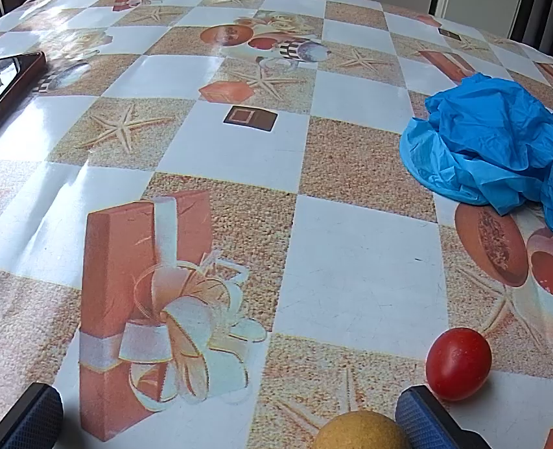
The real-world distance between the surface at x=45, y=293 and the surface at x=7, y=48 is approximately 11.8 inches.
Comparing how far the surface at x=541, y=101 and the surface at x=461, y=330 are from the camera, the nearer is the surface at x=461, y=330.
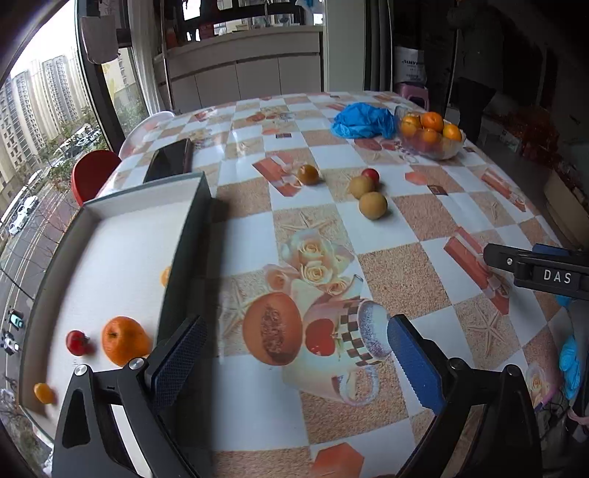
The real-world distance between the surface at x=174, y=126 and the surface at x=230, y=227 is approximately 17.9 inches.
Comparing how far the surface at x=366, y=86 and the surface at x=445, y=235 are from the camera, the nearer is the surface at x=445, y=235.
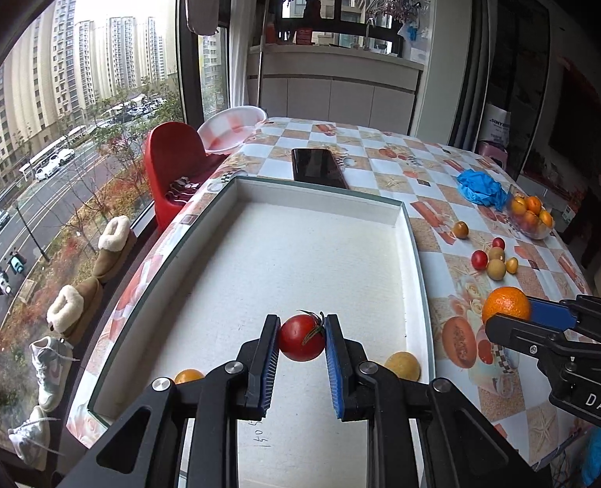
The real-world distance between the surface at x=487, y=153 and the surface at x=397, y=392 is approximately 77.8 inches.
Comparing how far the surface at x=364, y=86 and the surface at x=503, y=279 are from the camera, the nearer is the surface at x=503, y=279.
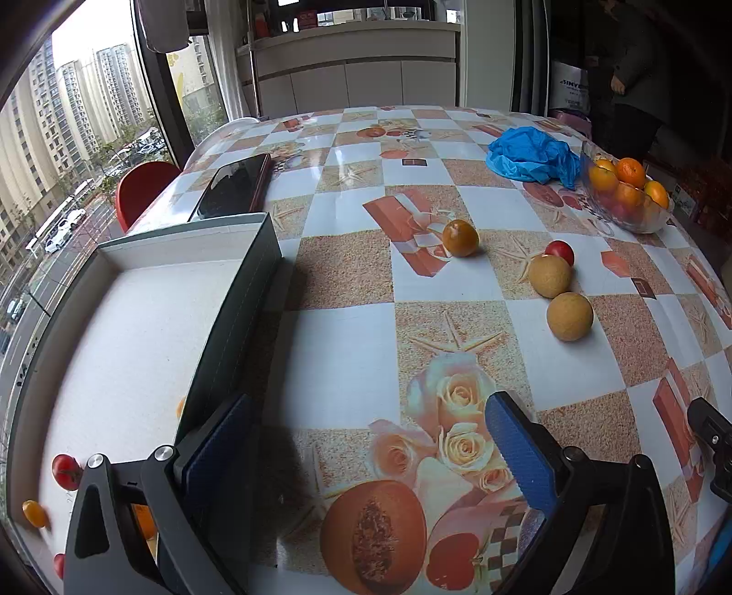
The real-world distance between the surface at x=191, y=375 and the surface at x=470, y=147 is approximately 14.4 inches.
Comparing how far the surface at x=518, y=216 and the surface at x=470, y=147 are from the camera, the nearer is the surface at x=518, y=216.
